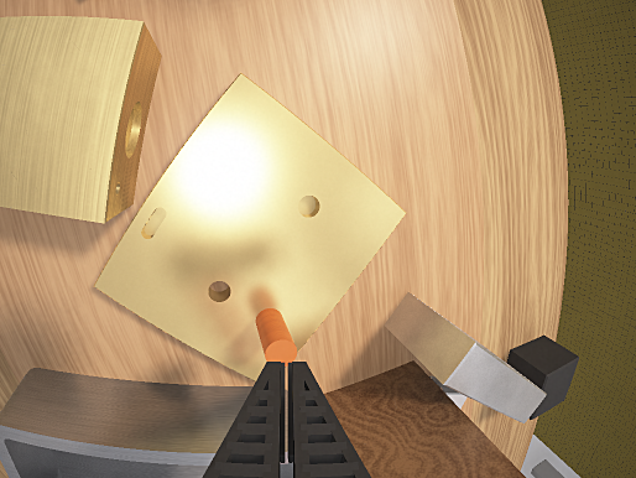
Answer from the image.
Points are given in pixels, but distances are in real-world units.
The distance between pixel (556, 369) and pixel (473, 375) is 12 cm.
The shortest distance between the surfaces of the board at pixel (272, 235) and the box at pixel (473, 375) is 4 cm.
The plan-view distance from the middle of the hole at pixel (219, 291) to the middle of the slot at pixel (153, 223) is 4 cm.
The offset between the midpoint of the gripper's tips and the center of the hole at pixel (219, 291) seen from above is 2 cm.
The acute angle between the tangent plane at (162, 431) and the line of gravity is 0 deg.
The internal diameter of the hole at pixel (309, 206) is 1 cm.
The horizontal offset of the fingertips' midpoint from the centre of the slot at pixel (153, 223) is 6 cm.
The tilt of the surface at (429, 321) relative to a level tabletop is 90 deg.
